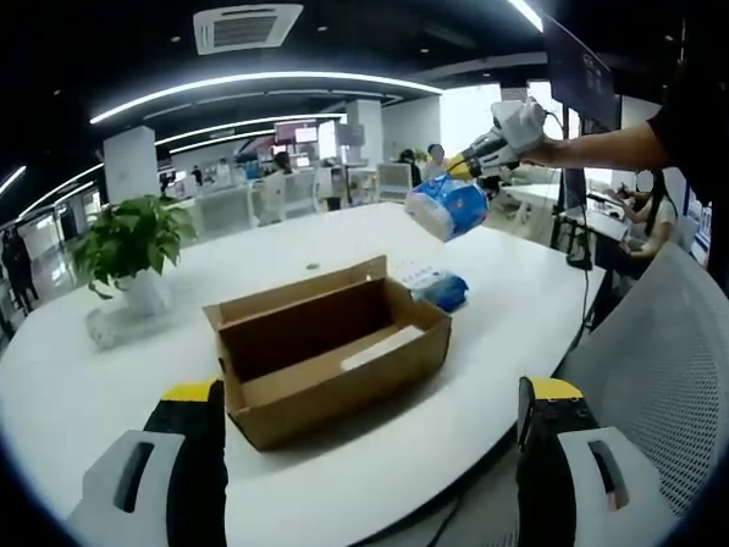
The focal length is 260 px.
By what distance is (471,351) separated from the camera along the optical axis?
1.249 feet

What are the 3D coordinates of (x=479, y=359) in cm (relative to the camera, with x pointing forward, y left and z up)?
(36.2, -18.0, -13.6)

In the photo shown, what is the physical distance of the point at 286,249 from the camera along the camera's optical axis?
2.755ft

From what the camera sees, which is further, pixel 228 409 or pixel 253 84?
pixel 253 84

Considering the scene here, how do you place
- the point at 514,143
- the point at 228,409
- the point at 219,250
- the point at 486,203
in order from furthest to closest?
the point at 219,250 → the point at 486,203 → the point at 514,143 → the point at 228,409

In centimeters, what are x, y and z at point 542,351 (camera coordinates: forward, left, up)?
(34.9, -30.2, -13.3)

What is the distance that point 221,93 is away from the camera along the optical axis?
3.74 metres

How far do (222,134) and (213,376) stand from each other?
23.177ft

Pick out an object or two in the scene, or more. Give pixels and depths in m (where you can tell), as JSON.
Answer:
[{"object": "mesh chair", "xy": [662, 365]}, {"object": "open box", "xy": [327, 349], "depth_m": 0.410}, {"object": "white table", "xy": [76, 402]}, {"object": "potted plant", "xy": [134, 246]}]

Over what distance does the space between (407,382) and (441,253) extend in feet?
1.62

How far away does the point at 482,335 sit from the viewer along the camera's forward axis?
16.18 inches

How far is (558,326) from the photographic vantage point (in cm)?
39.3

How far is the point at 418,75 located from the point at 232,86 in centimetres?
391.6

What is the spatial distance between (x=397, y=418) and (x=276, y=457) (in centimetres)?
15.8

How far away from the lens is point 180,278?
2.261 ft

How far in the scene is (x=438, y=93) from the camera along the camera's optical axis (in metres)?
4.96

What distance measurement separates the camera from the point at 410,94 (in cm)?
549.1

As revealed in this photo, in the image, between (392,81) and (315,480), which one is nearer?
(315,480)
